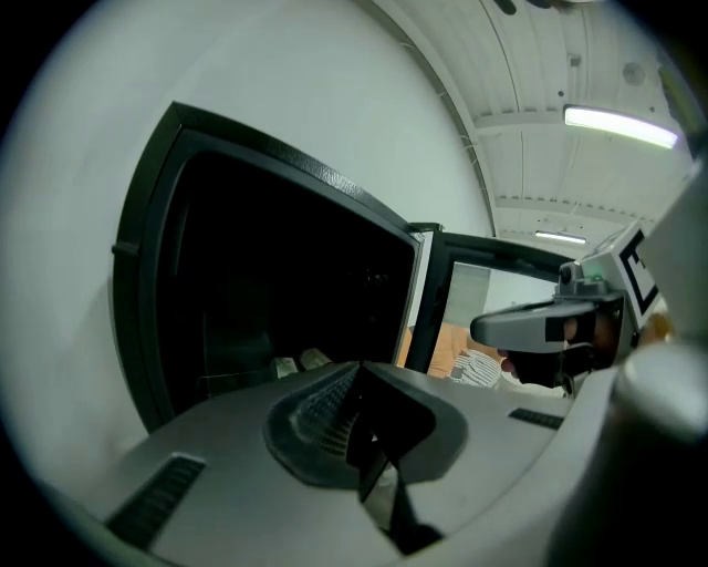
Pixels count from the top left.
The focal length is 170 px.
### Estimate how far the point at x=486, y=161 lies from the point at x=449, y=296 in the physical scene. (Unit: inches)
115.1 inches

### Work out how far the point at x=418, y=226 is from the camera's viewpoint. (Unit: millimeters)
281 millimeters

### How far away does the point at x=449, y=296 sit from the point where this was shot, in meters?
0.273 meters

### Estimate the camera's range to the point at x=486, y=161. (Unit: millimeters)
1773 millimeters

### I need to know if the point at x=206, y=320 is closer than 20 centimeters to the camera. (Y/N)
N

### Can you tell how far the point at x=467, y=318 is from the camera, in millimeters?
261 millimeters

